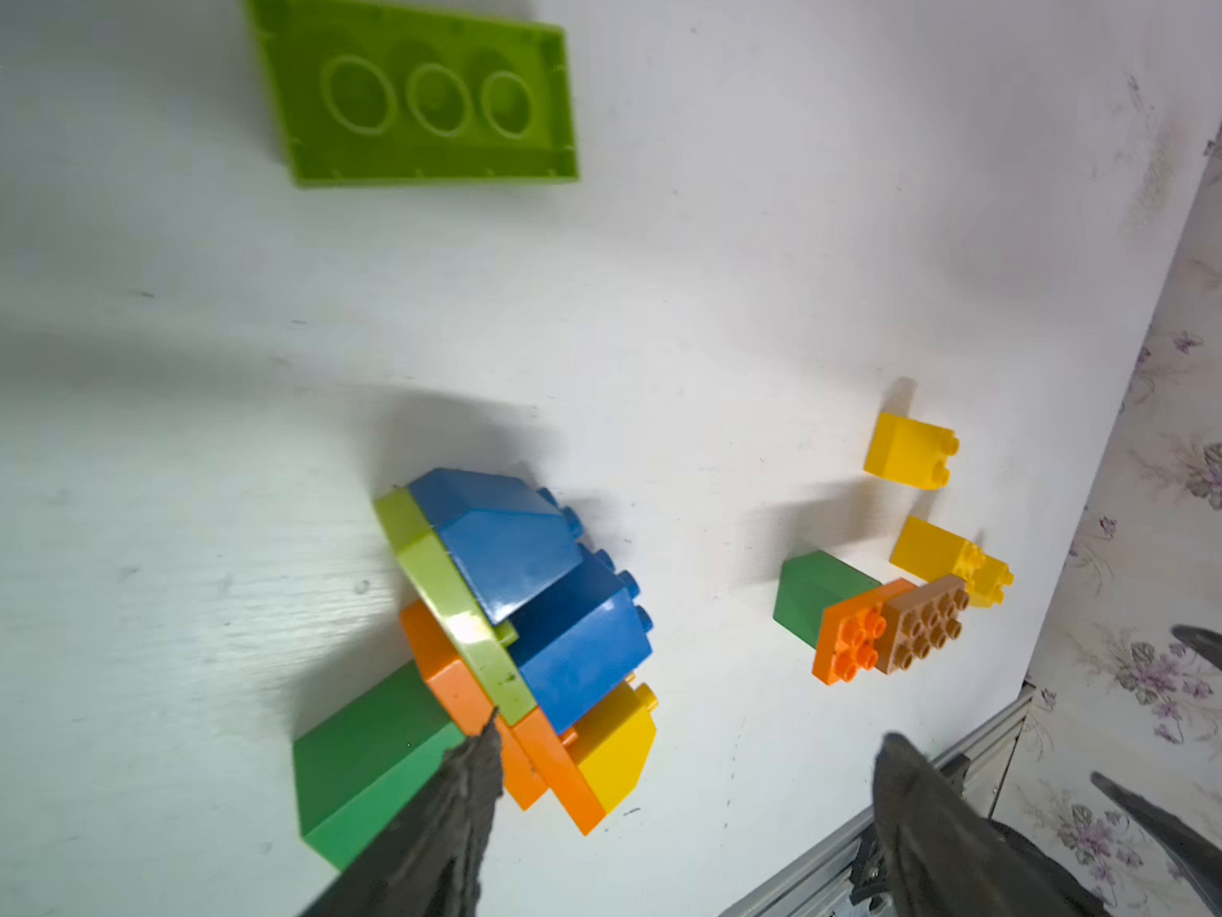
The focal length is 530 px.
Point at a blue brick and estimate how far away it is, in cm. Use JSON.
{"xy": [504, 530], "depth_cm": 13.5}
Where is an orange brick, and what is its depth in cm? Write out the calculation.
Pixel: (852, 621)
Edges: (826, 683), (874, 588)
Span in the image = sqrt((874 - 826)**2 + (683 - 588)**2) = 106 px
Real span ~ 4.7 cm
Distance = focal length * real span / span in the image = 530 * 4.7 / 106 = 23.5 cm
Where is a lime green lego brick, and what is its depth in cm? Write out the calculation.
Pixel: (415, 95)
Edges: (271, 90), (568, 86)
Span in the image = sqrt((568 - 271)**2 + (90 - 86)**2) = 297 px
Real span ~ 6.3 cm
Distance = focal length * real span / span in the image = 530 * 6.3 / 297 = 11.2 cm
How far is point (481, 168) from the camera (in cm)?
12.8
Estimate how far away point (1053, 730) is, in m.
0.713
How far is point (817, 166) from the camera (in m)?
0.209
